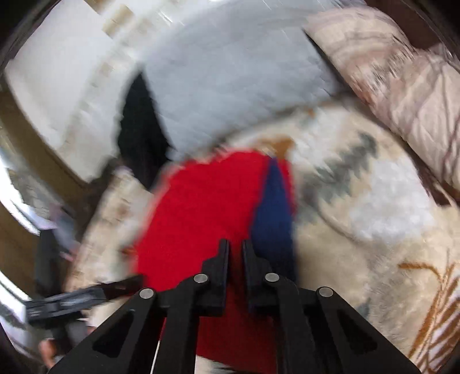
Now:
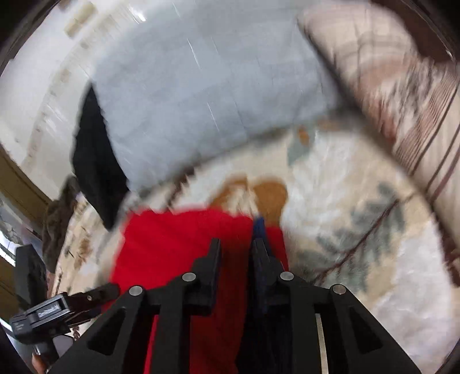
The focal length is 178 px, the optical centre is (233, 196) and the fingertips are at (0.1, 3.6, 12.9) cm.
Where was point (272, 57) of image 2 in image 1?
[285, 55]
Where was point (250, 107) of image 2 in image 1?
[271, 92]
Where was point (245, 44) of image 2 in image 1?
[264, 46]
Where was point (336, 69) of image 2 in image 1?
[331, 62]
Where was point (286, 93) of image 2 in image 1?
[296, 81]
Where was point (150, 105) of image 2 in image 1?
[195, 89]
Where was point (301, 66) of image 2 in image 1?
[306, 61]
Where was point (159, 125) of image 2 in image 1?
[202, 104]
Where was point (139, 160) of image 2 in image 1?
[186, 130]
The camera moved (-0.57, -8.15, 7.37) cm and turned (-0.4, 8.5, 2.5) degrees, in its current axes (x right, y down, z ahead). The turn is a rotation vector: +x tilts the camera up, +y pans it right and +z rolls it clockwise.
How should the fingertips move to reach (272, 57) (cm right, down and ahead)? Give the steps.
Same point in image 1: (285, 55)
Lens distortion: too large to triangulate
Depth by eye ≈ 19.0 cm
Right of the camera ≈ 5.6 cm
Down from the camera ≈ -19.7 cm
Offset = (right, down, depth) − fingertips = (5.6, -19.7, 19.0) − (0.1, 3.6, 12.9) = (5.5, -23.3, 6.1) cm
Between the fingers? no
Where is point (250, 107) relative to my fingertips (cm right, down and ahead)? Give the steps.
Same point in image 1: (271, 92)
Lens distortion: too large to triangulate
Depth by eye ≈ 22.0 cm
Right of the camera ≈ 2.3 cm
Down from the camera ≈ -12.2 cm
Offset = (right, down, depth) − fingertips = (2.3, -12.2, 22.0) − (0.1, 3.6, 12.9) = (2.2, -15.8, 9.1) cm
Between the fingers? no
